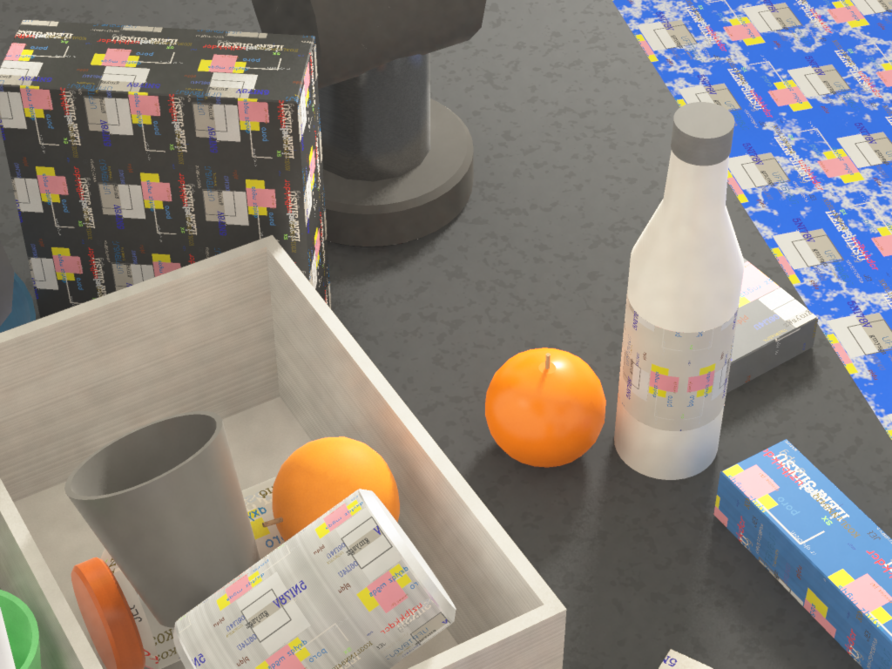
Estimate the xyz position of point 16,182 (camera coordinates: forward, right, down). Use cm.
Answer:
(101.6, -23.8, -8.4)

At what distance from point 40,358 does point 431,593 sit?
0.286m

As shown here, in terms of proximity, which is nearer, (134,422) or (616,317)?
(134,422)

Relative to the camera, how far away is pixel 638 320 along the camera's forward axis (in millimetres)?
974

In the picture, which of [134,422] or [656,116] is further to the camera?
[656,116]

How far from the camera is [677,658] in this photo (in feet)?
3.006

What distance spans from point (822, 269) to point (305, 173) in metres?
1.633

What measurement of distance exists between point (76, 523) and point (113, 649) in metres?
0.135

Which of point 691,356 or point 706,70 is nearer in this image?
point 691,356

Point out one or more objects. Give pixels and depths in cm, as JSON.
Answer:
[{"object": "cup", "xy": [171, 513], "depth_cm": 82.9}]

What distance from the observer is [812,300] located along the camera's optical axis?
247.7 cm

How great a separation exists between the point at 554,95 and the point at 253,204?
36.5 cm

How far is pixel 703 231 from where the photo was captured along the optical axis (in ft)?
3.057

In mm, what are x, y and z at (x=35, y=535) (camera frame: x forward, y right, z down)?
(1008, -226, 110)

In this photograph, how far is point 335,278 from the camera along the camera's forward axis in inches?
45.94

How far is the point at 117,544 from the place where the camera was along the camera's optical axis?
2.759 feet

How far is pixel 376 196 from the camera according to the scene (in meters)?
1.171

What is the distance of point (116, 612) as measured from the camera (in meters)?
0.895
